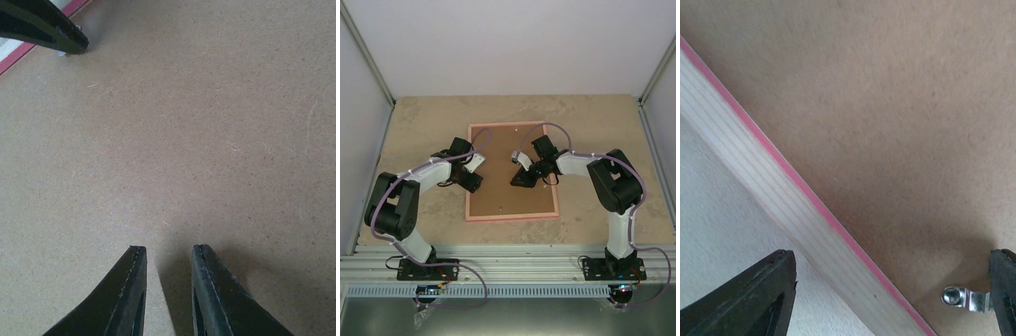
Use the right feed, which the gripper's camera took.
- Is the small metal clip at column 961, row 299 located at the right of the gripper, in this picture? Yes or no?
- Yes
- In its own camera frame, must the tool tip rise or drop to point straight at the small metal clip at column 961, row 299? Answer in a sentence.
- In image space, the end effector points at the small metal clip at column 961, row 299 after moving down.
